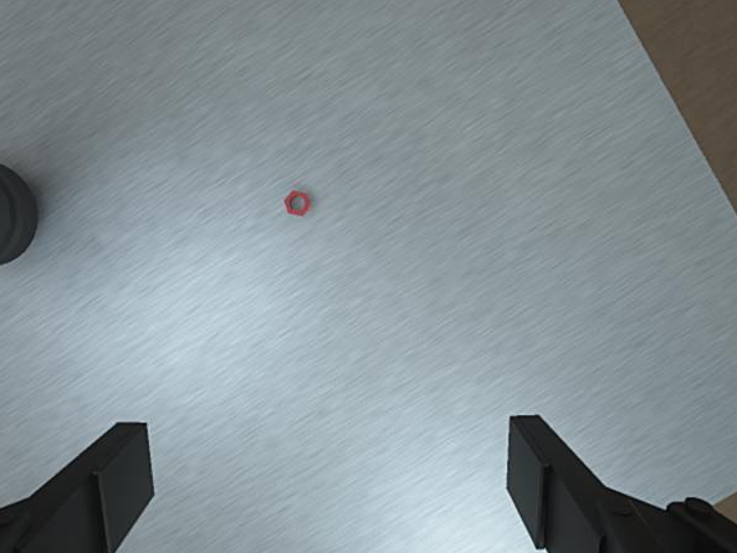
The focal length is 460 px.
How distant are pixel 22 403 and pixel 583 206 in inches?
20.45

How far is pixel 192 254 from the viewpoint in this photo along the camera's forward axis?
39.2cm

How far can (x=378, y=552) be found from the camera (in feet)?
1.389

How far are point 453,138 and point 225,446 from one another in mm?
336

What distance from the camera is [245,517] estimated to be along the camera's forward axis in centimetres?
41.8

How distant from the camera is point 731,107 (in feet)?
3.973

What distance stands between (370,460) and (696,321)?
31.3 centimetres

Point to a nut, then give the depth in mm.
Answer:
(290, 200), 381 mm

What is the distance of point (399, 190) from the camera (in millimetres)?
389

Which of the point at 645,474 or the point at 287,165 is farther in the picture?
the point at 645,474

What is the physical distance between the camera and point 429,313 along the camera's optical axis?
1.315 feet

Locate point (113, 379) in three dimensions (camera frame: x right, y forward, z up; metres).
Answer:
(-0.225, 0.403, -0.091)

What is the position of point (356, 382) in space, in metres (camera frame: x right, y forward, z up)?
(-0.011, 0.406, -0.094)

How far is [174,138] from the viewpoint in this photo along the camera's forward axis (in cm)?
38.2

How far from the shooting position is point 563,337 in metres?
0.405

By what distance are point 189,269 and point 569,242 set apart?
328 mm

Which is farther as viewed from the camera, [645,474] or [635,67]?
[645,474]

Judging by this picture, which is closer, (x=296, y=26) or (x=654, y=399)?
(x=296, y=26)
